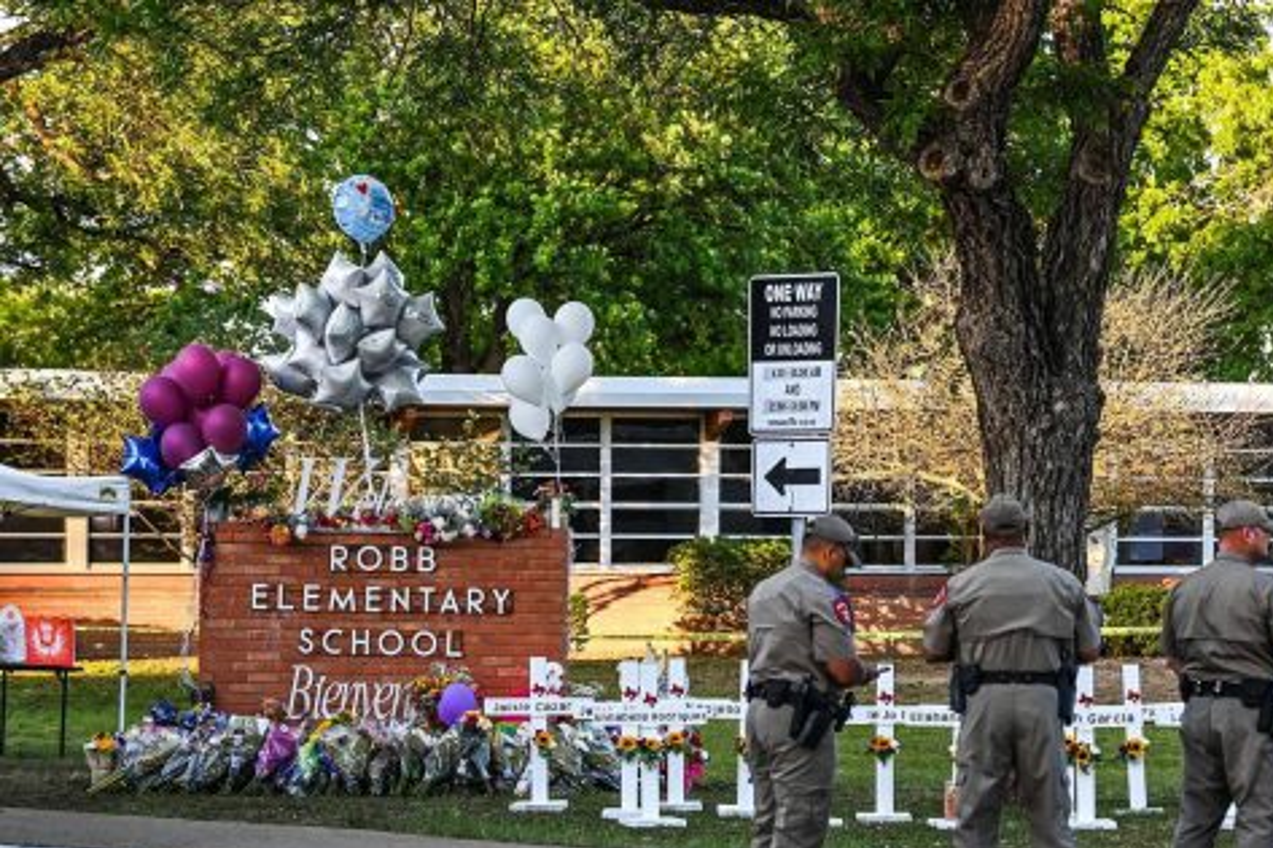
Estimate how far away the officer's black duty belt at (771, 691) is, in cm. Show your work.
Endpoints: (746, 690), (802, 695)
Real size ≈ 24.5 cm
Size in the image = √((802 - 746)² + (695 - 690)²) = 56 px
Focal length ≈ 2790 px
Depth = focal length × real size / size in the image = 2790 × 24.5 / 56 = 1220.6 cm
